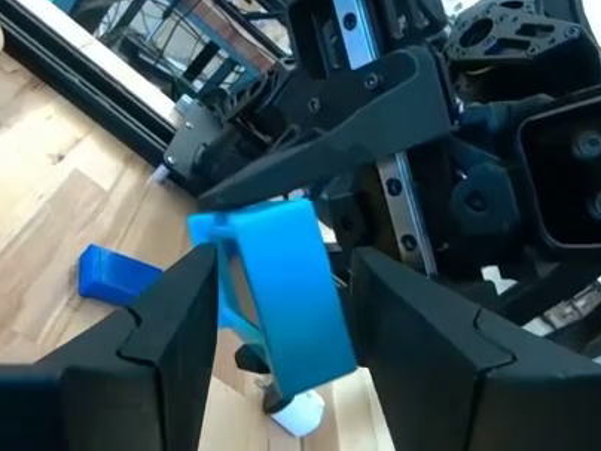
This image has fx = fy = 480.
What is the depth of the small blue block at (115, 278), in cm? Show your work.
True span ≈ 3.4 cm
Edges: (107, 301), (123, 256)
Apparent span = √((123 - 107)² + (301 - 256)²) = 48 px
Depth = focal length · true span / apparent span = 480 · 3.4 / 48 = 34.0 cm
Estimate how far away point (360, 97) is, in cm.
16.0
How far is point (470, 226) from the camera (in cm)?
15.9
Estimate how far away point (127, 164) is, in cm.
47.6
